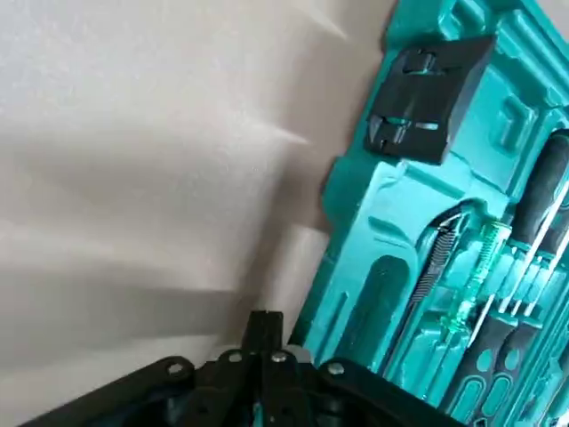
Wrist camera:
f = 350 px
Check whether the distance from the camera to pixel (332, 321) is below 8.3 centimetres.
[1] Yes
[2] No
Answer: 2
Work out which of pixel (247, 91) and pixel (136, 414) is closer to the camera.
[1] pixel (247, 91)
[2] pixel (136, 414)
Answer: 2
Estimate the distance between the camera and pixel (392, 389).
[1] 19.7 centimetres
[2] 9.3 centimetres
Answer: 2
How much distance lies between pixel (247, 91) and pixel (392, 389), point to point?
[1] 7.1 centimetres
[2] 11.7 centimetres
Answer: 2
From the camera's point of view, is pixel (260, 250) or pixel (541, 296) farther away?
[1] pixel (260, 250)
[2] pixel (541, 296)
Answer: 2
For this image, determine the depth of pixel (20, 218).
[1] 11.6 centimetres
[2] 4.4 centimetres
[3] 18.9 centimetres
[4] 7.1 centimetres
Answer: 1
